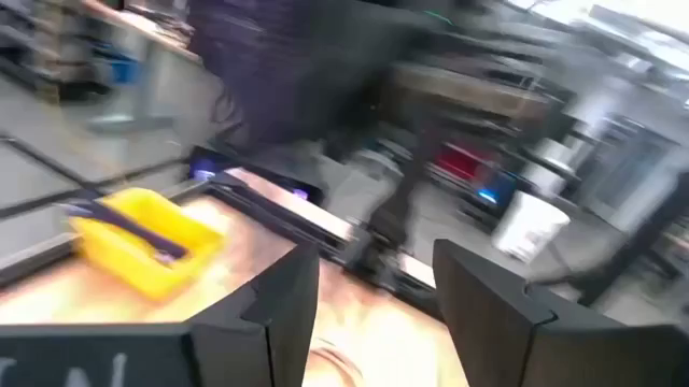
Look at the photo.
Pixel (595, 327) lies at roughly 5.7 centimetres from the camera.
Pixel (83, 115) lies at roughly 255.4 centimetres from the camera.
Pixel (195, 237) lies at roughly 50.8 centimetres from the camera.
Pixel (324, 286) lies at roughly 63.7 centimetres from the camera.
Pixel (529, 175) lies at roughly 382.4 centimetres from the camera.
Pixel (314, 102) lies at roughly 18.2 centimetres from the camera.
